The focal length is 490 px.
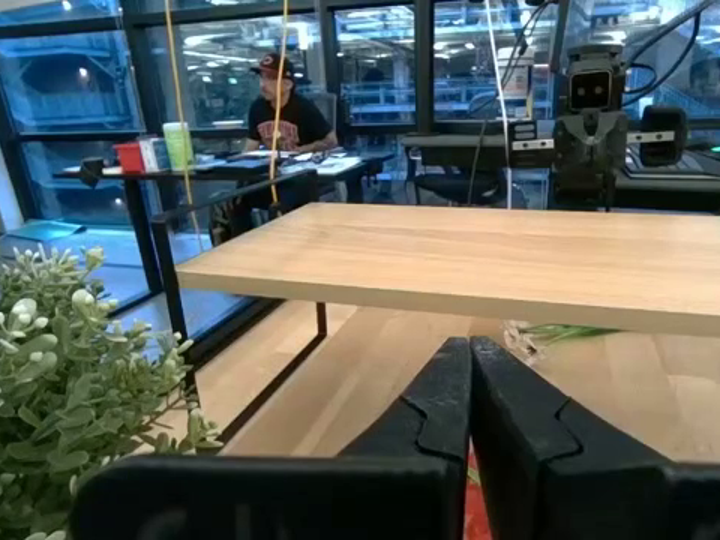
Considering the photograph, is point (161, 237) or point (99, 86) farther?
point (99, 86)

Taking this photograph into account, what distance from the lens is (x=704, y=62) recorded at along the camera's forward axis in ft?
8.905

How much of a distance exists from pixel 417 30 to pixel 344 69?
7.850ft

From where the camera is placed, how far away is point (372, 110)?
334.6 cm

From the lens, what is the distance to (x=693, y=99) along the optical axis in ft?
9.189

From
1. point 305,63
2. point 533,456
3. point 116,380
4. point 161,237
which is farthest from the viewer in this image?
point 305,63

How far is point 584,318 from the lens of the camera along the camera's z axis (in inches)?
9.04

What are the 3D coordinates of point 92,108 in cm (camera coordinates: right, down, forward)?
(-193.0, -117.0, 371.5)

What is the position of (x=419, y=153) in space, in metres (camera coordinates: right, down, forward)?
(0.147, -0.283, 1.178)

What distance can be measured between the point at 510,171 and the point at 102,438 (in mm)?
991

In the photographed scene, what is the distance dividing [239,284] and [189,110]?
3.692m

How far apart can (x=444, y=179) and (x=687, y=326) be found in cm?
100.7

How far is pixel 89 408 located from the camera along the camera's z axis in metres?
0.153

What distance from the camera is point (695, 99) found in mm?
2797

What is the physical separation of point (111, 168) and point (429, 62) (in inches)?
72.39

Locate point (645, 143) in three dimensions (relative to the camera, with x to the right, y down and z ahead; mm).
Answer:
(322, -143, 516)

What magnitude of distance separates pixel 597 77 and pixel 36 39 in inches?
168.71

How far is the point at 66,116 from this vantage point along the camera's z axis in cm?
377.4

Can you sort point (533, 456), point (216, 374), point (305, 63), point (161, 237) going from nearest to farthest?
point (533, 456) < point (161, 237) < point (216, 374) < point (305, 63)

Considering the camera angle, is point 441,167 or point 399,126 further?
point 399,126

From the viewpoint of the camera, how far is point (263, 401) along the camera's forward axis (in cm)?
43.4

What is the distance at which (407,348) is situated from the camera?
50.5cm

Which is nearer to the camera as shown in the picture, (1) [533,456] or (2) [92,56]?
(1) [533,456]
